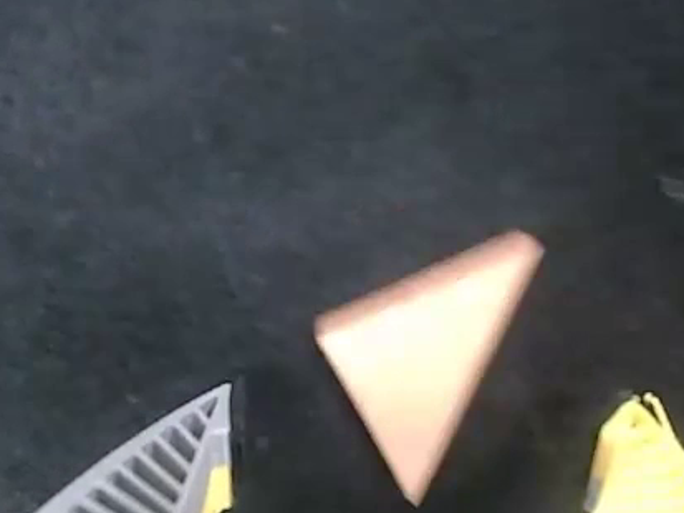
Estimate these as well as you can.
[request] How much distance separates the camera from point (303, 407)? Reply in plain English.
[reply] The depth of point (303, 407) is 12.9 centimeters.
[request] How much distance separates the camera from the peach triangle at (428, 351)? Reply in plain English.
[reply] The depth of the peach triangle at (428, 351) is 12.1 centimeters.
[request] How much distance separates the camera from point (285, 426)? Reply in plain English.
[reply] The depth of point (285, 426) is 13.0 centimeters.
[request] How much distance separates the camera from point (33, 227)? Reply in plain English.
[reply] The depth of point (33, 227) is 11.3 centimeters.
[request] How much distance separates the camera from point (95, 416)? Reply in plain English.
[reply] The depth of point (95, 416) is 12.6 centimeters.
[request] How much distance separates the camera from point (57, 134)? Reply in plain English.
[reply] The depth of point (57, 134) is 10.8 centimeters.
